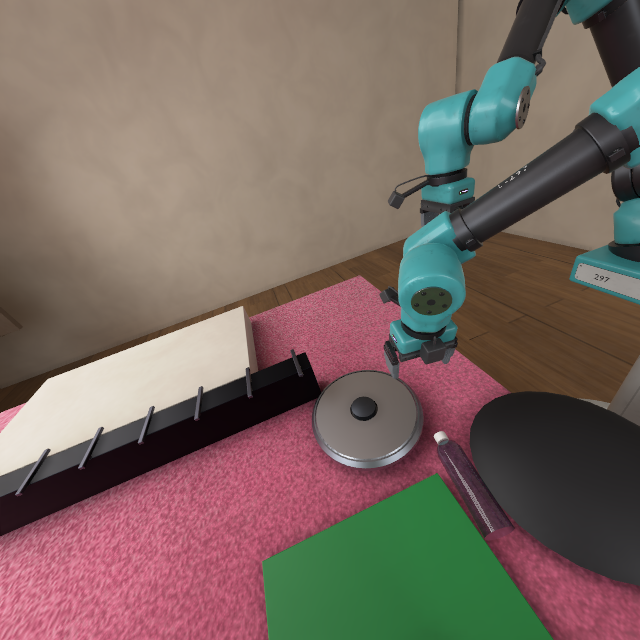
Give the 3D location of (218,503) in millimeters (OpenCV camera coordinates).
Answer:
(-202, 365, 508)

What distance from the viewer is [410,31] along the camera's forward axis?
2308mm

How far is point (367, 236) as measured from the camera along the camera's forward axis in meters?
3.134

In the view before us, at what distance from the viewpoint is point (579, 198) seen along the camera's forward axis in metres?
2.033

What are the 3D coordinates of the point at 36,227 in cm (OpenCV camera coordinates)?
(-243.0, -79.3, 218.9)

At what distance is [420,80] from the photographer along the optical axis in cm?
251.4

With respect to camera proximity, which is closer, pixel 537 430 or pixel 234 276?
pixel 537 430

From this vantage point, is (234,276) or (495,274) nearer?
(495,274)

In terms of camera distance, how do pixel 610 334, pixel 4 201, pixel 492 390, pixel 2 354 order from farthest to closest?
pixel 2 354 → pixel 4 201 → pixel 610 334 → pixel 492 390

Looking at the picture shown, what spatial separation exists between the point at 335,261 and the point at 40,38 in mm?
2799

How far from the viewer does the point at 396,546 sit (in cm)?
37.7

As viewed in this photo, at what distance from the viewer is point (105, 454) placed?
1.787 ft

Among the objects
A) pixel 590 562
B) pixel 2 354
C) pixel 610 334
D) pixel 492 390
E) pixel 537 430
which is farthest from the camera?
pixel 2 354

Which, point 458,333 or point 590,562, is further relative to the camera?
point 458,333

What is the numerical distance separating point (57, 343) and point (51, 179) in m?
1.613

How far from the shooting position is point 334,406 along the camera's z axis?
22.79 inches

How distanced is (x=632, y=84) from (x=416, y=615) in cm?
61.2

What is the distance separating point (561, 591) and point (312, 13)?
3337 mm

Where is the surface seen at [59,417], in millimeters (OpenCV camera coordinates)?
(-746, 279, 732)

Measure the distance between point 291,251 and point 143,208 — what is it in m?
1.443

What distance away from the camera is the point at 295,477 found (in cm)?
51.1

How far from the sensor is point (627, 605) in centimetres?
29.9

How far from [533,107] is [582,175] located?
283.1 cm
